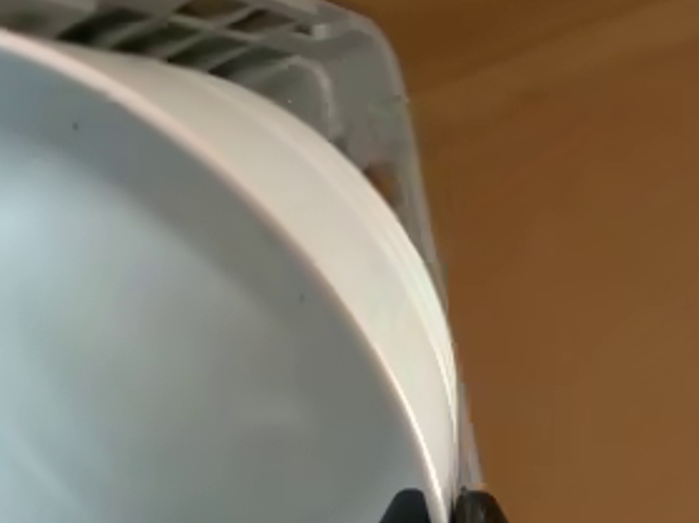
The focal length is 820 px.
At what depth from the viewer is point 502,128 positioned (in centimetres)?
54.0

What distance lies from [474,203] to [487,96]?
7.4 cm

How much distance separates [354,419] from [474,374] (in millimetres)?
428

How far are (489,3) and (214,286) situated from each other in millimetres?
364

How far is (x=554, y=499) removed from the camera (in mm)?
523

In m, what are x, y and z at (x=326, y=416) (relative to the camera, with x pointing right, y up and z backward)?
(-0.003, -0.026, -0.141)

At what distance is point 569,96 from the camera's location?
517 mm

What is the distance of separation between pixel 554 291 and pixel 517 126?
113 millimetres

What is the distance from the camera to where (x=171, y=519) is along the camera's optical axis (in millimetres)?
162

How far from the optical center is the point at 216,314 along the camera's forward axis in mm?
145

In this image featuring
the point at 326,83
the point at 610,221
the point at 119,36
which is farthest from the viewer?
the point at 610,221

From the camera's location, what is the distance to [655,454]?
1.609ft

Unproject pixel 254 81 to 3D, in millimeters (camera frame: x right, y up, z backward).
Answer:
(-50, 98, -446)

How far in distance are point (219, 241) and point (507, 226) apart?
424 millimetres

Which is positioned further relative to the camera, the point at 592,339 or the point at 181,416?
the point at 592,339

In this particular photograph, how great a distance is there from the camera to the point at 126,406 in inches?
6.25

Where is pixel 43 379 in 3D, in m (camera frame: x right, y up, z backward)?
(-0.056, -0.022, -0.159)

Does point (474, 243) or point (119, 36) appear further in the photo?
point (474, 243)

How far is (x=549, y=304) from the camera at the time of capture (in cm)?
52.7

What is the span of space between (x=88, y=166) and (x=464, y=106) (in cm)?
44.2

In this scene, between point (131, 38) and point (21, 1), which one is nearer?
point (21, 1)

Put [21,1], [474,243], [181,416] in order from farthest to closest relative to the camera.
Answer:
[474,243]
[21,1]
[181,416]

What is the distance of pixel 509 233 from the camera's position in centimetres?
54.0
